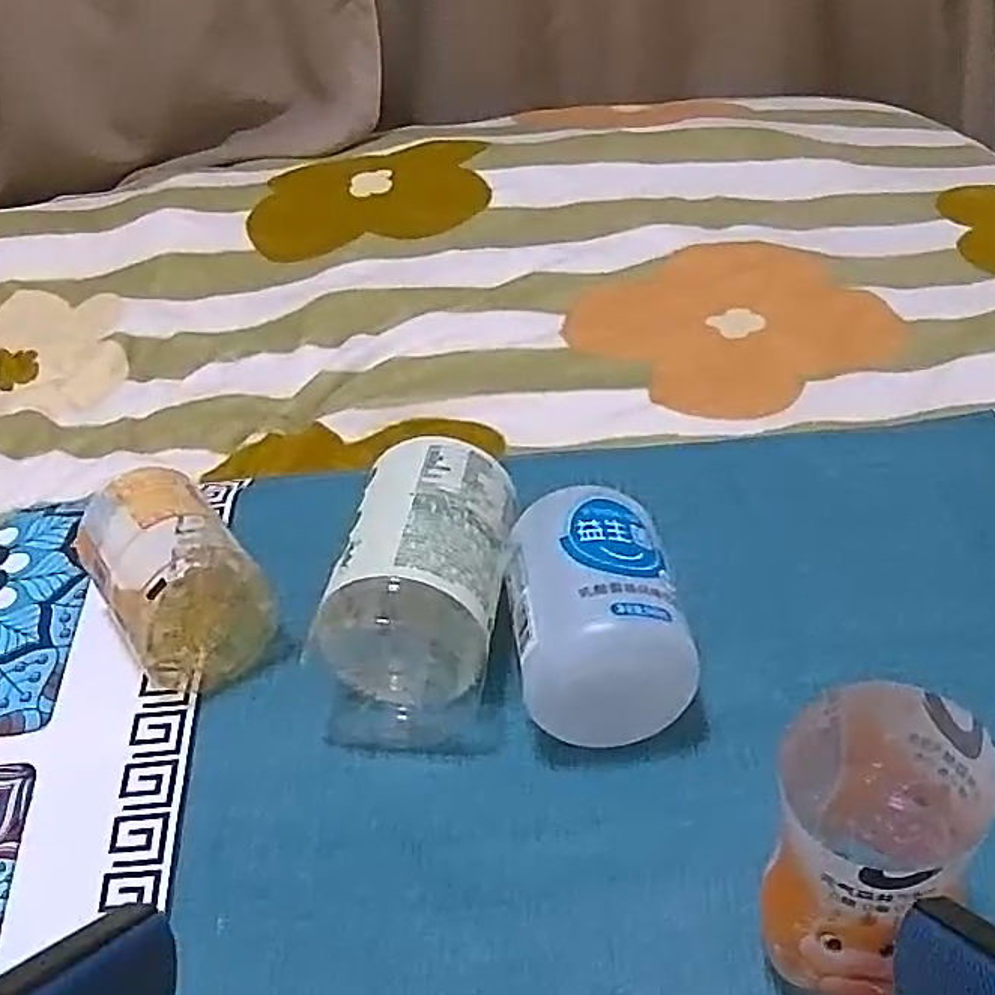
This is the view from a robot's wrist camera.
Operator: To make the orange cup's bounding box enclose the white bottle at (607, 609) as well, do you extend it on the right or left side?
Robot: left
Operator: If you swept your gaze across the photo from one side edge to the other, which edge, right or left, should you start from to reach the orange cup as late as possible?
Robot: left
